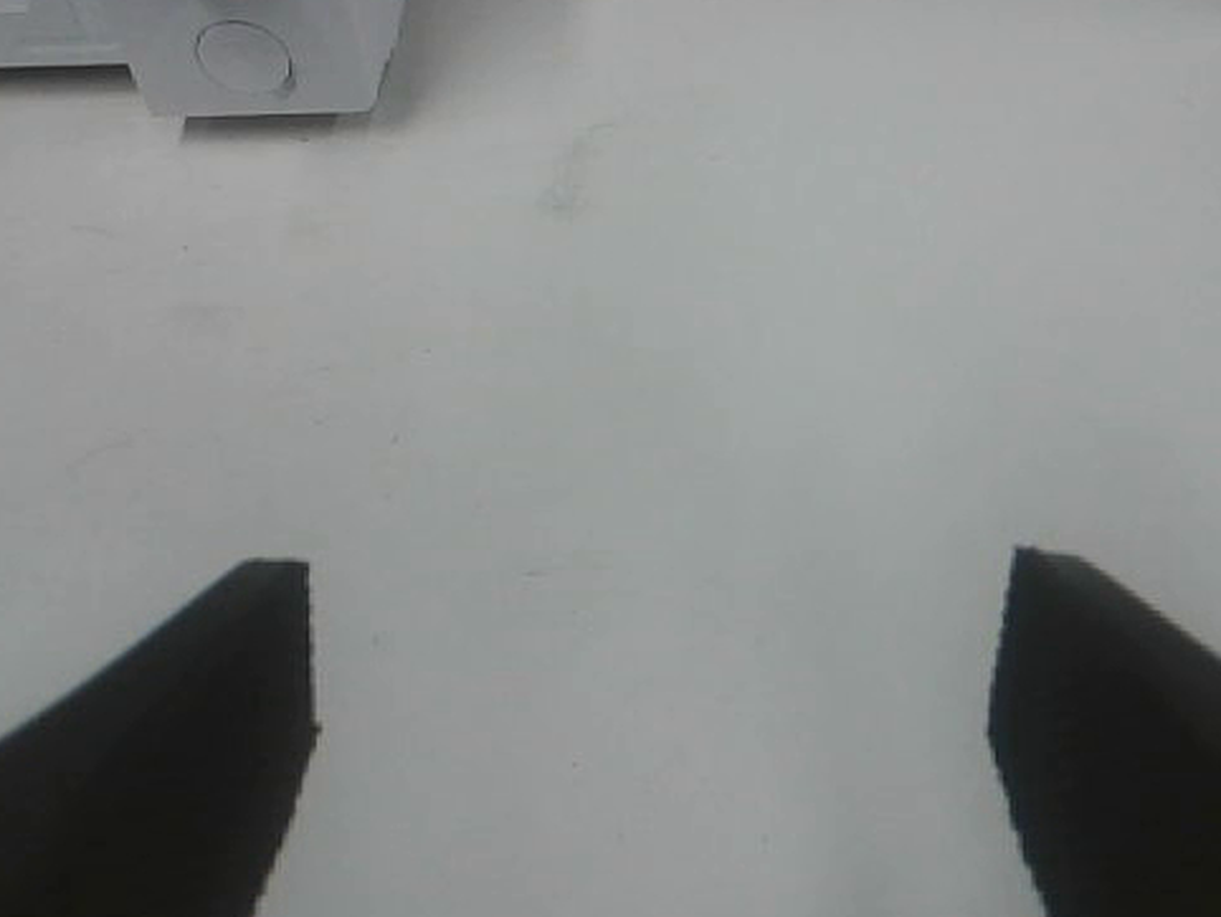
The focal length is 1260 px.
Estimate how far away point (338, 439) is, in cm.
43.3
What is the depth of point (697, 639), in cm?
38.1
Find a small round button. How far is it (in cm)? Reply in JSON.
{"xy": [244, 56], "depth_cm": 49.3}
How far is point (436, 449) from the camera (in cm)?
43.0
